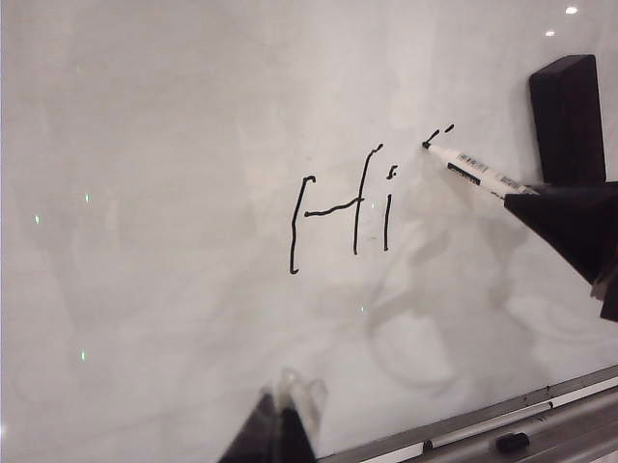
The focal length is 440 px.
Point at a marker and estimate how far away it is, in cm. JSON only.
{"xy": [500, 185], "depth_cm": 30.9}
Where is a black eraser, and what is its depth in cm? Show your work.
Position in the image: (565, 87)
Opposite edges: (535, 124), (599, 117)
Size in pixels = √((599 - 535)² + (124 - 117)²) = 64 px
Real size ≈ 5.5 cm
Depth = focal length · real size / size in pixels = 440 · 5.5 / 64 = 37.8 cm
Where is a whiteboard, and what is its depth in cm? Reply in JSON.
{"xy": [168, 125], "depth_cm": 26.9}
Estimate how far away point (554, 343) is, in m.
0.51
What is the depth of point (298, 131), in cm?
30.5
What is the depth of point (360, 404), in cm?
40.6
